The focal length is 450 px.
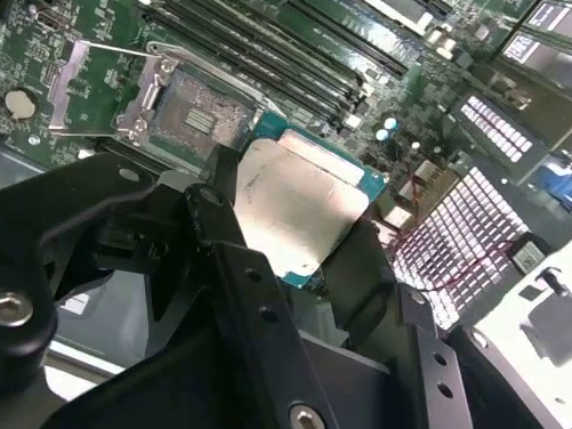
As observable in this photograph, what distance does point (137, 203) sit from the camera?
0.336ft

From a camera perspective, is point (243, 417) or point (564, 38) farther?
point (564, 38)

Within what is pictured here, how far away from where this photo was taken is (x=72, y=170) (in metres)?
0.10

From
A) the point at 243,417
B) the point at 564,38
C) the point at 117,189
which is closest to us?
the point at 243,417

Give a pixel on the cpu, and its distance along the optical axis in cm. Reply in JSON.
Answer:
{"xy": [296, 208], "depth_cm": 14.9}

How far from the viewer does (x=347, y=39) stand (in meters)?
0.29

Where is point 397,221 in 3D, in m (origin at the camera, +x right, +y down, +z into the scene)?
(0.079, 0.005, 0.327)

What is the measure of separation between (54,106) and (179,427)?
9.49 inches

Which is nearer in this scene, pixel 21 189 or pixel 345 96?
pixel 21 189

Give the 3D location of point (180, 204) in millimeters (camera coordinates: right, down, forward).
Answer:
(-27, -2, 113)

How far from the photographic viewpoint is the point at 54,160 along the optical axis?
328mm

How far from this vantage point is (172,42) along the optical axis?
0.29 m

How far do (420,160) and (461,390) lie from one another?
0.840 feet

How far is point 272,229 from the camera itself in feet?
0.50

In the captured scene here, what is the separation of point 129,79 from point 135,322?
0.16 m

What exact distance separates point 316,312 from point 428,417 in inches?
10.39

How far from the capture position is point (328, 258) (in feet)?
0.53

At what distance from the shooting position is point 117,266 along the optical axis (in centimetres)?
10.2
